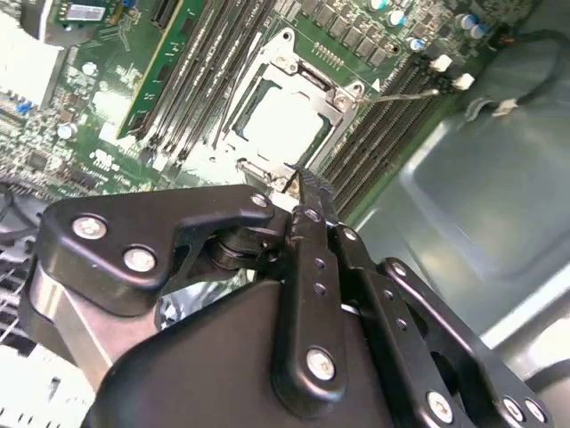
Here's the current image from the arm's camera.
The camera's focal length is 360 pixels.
1. What's the depth to the point at [216, 92] (meters)?
~0.226 m
2. Which is farther from the spot the photo was taken from, the point at [71, 220] or the point at [329, 22]?
The point at [329, 22]
3. Tell me the distance between the camera and the point at [530, 251]. Use meters.
~0.142 m
4. I want to know how far the point at [313, 47] is from the camera. Use meters.
~0.218 m
